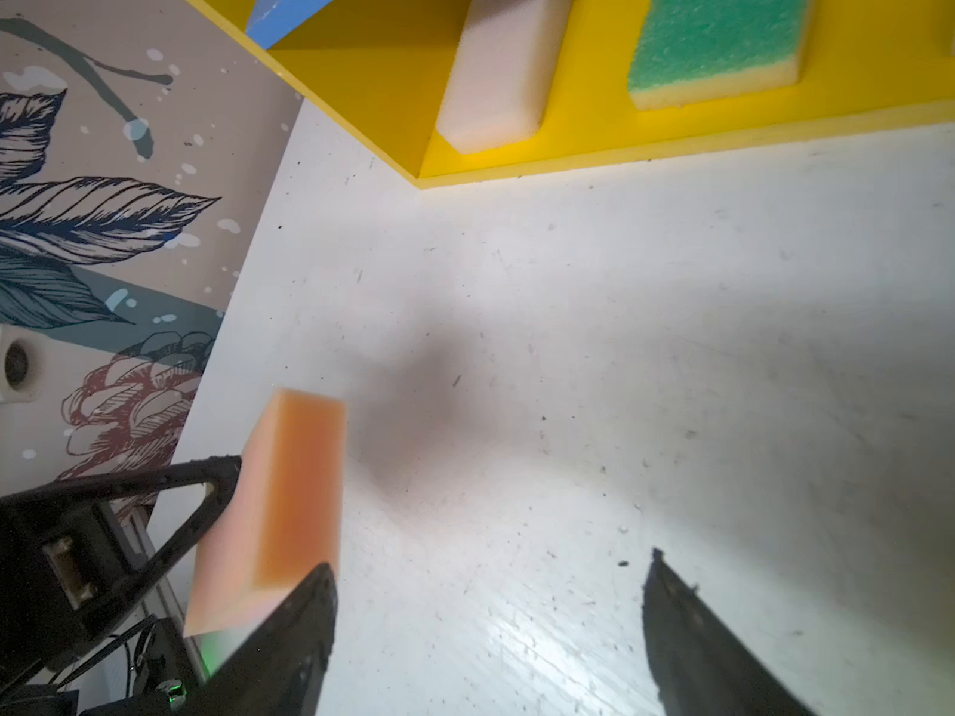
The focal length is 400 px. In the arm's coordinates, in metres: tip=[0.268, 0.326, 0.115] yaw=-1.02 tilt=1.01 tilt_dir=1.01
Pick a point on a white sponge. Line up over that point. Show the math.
White sponge: at (498, 90)
Where the gripper would land: (626, 557)
Error right in the image ≈ -0.028 m
Error up in the image ≈ 0.240 m
Image right, in the arm's axes = (cos(yaw), sin(yaw)) = (cos(-1.02), sin(-1.02)) = (0.523, -0.852)
Image up, in the arm's axes = (-sin(yaw), cos(yaw)) = (0.852, 0.523)
Move = error right × image right + error up × image up = -0.028 × (0.523, -0.852) + 0.240 × (0.852, 0.523) = (0.190, 0.149) m
Target = tip + move = (0.268, 0.326) + (0.190, 0.149) = (0.458, 0.475) m
Distance to move = √(0.190² + 0.149²) = 0.241 m
Lined up already (within 0.02 m)? 0.241 ≥ 0.02, so no
